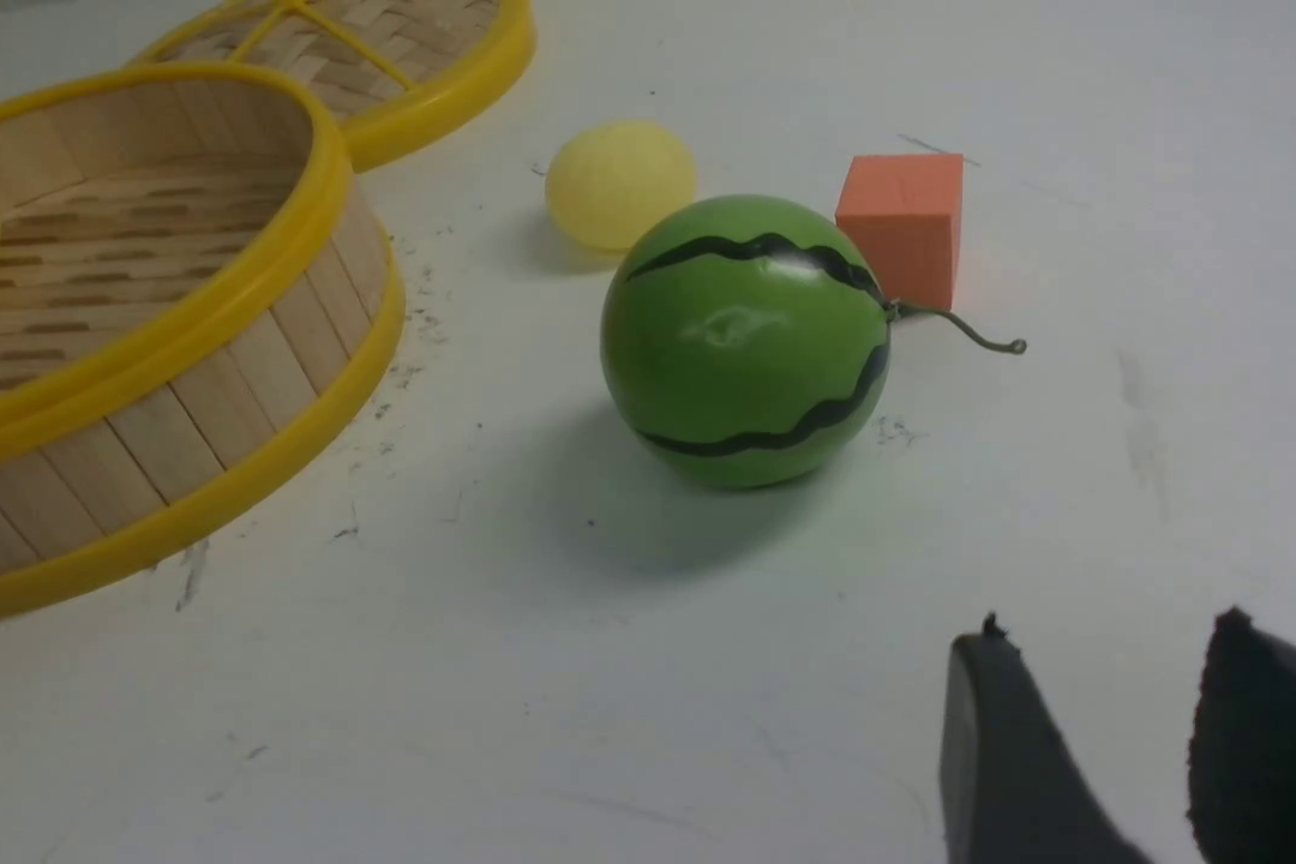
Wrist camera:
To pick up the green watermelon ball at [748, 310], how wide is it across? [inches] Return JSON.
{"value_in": 2.8}

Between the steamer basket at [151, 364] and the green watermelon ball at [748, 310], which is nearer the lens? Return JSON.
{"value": "green watermelon ball"}

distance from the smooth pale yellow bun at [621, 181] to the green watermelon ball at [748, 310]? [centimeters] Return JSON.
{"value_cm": 14.3}

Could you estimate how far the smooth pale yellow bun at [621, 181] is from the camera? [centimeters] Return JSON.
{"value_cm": 37.9}

